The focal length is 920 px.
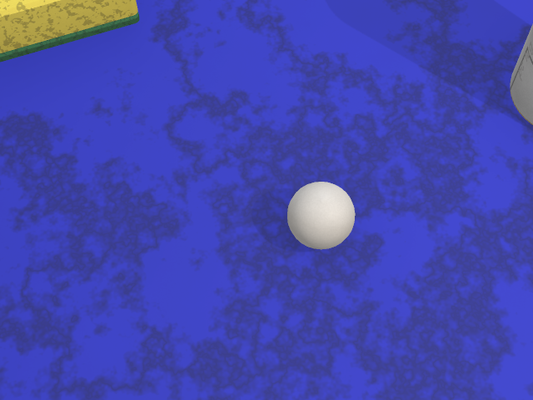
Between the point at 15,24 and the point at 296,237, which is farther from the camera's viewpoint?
the point at 15,24

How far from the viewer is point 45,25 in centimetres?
47.5

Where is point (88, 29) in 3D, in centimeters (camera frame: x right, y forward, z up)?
(-9.5, 49.1, 9.1)

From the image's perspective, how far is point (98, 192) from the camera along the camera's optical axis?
454 mm

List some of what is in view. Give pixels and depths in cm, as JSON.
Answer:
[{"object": "ball", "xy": [321, 215], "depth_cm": 41.5}]

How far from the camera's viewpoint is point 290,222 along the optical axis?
42.5 centimetres

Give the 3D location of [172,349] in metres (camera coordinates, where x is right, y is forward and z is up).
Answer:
(-0.043, 0.419, -0.068)

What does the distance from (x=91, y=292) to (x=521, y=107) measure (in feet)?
0.761

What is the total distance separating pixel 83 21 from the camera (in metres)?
0.483

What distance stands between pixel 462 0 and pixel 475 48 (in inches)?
1.28

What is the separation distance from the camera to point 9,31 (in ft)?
1.542

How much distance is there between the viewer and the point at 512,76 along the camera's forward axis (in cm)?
47.1

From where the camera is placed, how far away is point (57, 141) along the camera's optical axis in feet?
1.534

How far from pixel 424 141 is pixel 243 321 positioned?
0.432ft

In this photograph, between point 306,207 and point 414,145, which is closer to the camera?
point 306,207

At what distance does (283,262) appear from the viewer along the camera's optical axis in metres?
0.437

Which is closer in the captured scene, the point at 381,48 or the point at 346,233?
the point at 346,233
